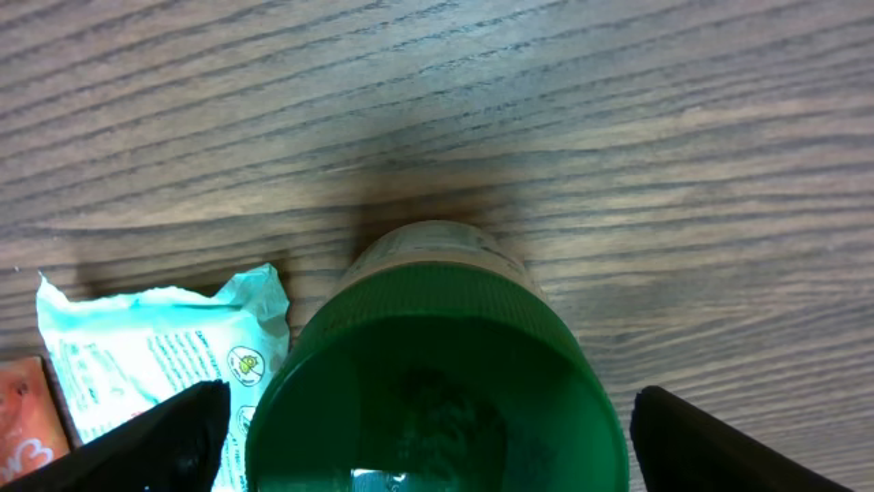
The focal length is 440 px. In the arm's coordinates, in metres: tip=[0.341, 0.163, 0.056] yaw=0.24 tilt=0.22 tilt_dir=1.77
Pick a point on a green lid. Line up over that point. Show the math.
Green lid: pixel (434, 394)
Going straight down, the gripper lands at: (432, 406)
Gap right in the picture ≈ 0.000 m
Gap up in the picture ≈ 0.018 m
Picture right, in the arm's axes = (cos(yaw), sin(yaw)) = (cos(0.24), sin(0.24)) = (0.971, 0.238)
Picture up, in the arm's axes = (-sin(yaw), cos(yaw)) = (-0.238, 0.971)
Move = gap right * picture right + gap up * picture up = 0.000 * (0.971, 0.238) + 0.018 * (-0.238, 0.971) = (-0.004, 0.017) m
New position = tip + move = (0.341, 0.163) + (-0.004, 0.017) = (0.337, 0.180) m
Distance to move = sqrt((-0.004)^2 + 0.017^2) = 0.017 m
Lined up before moving (within 0.02 m)? 0.017 < 0.02, so yes
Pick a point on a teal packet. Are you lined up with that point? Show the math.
Teal packet: pixel (156, 340)
Going straight down, the gripper lands at: (432, 406)
Gap right in the picture ≈ -0.081 m
Gap up in the picture ≈ -0.001 m
Picture right, in the arm's axes = (cos(yaw), sin(yaw)) = (cos(0.24), sin(0.24)) = (0.971, 0.238)
Picture up, in the arm's axes = (-sin(yaw), cos(yaw)) = (-0.238, 0.971)
Move = gap right * picture right + gap up * picture up = -0.081 * (0.971, 0.238) + (-0.001) * (-0.238, 0.971) = (-0.078, -0.020) m
New position = tip + move = (0.341, 0.163) + (-0.078, -0.020) = (0.263, 0.143) m
Distance to move = sqrt((-0.078)^2 + (-0.020)^2) = 0.081 m
Lined up (within 0.02 m)? 0.081 >= 0.02, so no
